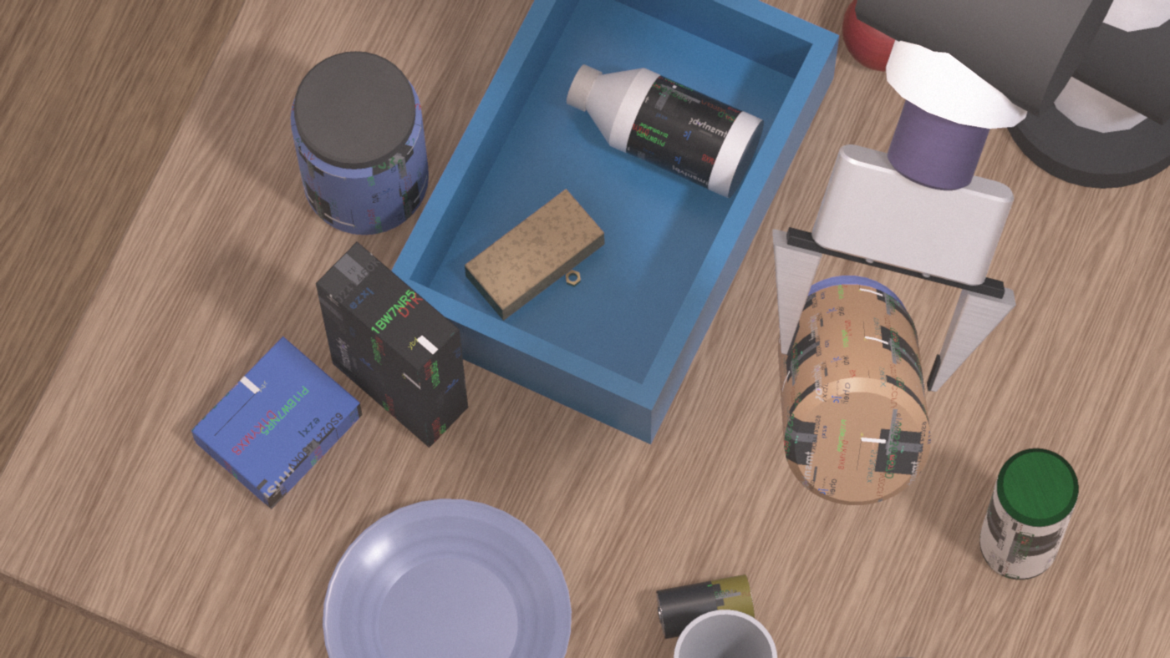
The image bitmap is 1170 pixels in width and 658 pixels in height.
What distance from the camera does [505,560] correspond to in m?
2.648

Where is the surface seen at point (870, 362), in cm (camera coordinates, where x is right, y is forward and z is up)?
(16.3, 225.5, -1.9)

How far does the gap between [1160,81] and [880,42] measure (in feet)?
0.753

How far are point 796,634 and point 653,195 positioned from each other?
1.076 ft

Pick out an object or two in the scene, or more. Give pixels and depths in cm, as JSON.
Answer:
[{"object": "bottle", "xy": [669, 125], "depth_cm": 269.7}, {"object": "box", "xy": [534, 254], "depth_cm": 270.2}]

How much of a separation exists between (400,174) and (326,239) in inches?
4.26

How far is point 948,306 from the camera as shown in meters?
2.715

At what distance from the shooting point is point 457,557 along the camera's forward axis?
265.4 cm

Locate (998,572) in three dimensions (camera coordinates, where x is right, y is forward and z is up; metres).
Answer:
(0.277, 2.645, -0.163)

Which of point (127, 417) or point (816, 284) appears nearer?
point (816, 284)

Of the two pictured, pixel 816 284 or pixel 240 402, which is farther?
pixel 240 402

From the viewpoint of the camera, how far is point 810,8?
9.155 ft

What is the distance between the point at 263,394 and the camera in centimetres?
266.8

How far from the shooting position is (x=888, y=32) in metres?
2.198

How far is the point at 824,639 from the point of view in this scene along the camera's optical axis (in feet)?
8.653

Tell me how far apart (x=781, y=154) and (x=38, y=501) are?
1.827 feet

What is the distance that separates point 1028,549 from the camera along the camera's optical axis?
2577 millimetres
